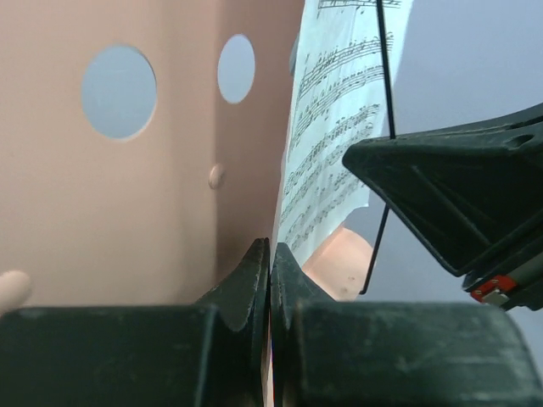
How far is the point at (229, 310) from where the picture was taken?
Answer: 8.0 centimetres, roughly.
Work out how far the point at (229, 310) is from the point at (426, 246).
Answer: 12.2 centimetres or so.
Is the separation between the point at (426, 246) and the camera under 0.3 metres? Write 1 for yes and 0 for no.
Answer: 1
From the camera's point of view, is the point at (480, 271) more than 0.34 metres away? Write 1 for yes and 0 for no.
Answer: 0
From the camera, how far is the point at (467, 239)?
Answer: Approximately 16.1 centimetres.
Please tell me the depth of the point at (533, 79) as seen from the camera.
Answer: I'd estimate 48.1 centimetres.
